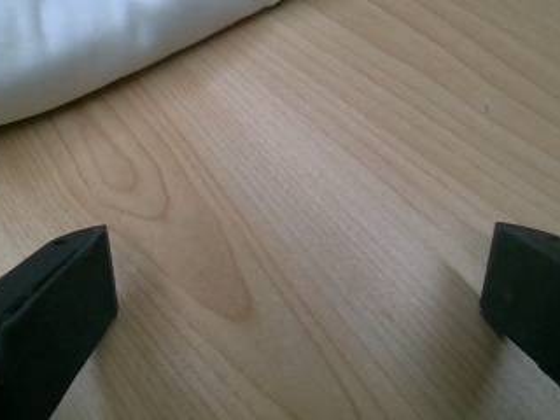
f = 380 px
| point <6, 58> depth (from camera) | 100 mm |
| extra depth of point <329, 41> over point <48, 81> | 36 mm |
| point <468, 326> camera range | 99 mm |
| distance between point <53, 221> and point <324, 268> | 79 mm |
| point <324, 268> observed depth | 104 mm |
